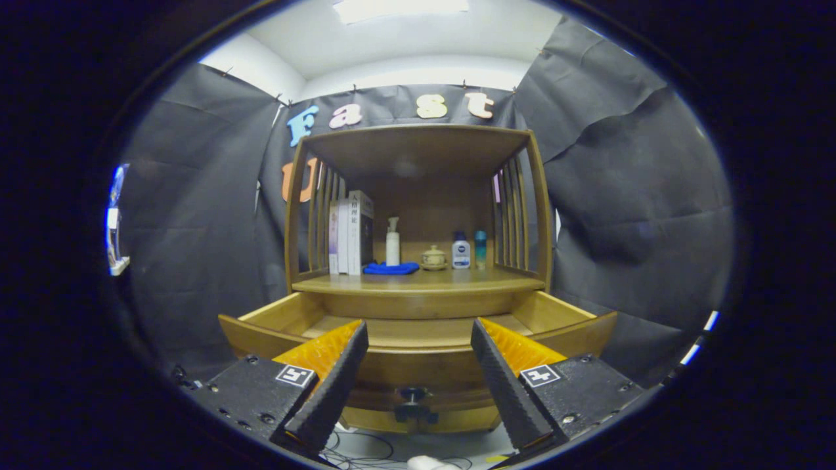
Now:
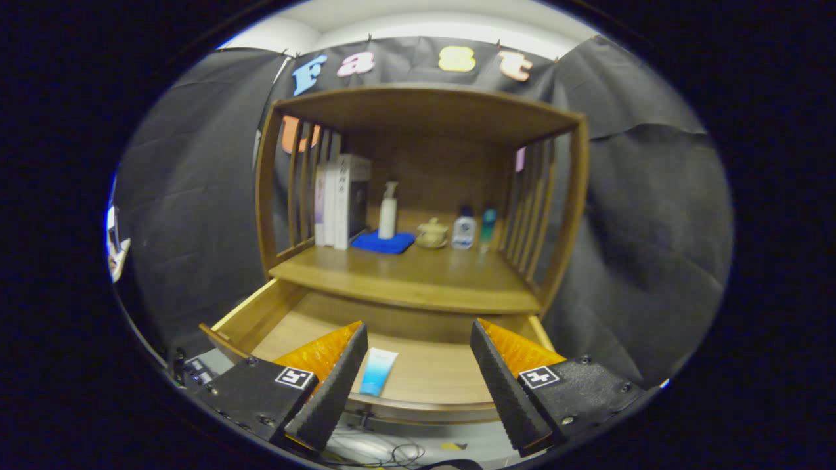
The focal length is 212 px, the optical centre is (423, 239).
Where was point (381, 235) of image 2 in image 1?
[388, 264]
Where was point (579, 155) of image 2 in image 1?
[535, 158]
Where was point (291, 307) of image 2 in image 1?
[311, 325]
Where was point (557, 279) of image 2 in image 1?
[549, 255]
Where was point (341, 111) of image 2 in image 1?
[350, 150]
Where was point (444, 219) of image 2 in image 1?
[442, 246]
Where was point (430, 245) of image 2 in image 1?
[434, 266]
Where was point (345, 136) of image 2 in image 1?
[348, 181]
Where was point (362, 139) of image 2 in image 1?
[363, 184]
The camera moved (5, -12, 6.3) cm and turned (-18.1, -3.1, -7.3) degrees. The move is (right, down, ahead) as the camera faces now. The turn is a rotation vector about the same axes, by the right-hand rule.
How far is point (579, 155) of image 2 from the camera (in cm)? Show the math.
Same point in image 1: (535, 158)
Lens distortion: too large to triangulate
Estimated depth ≈ 23.7 cm
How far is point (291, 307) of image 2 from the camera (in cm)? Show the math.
Same point in image 1: (311, 325)
Lens distortion: too large to triangulate
Estimated depth ≈ 39.3 cm
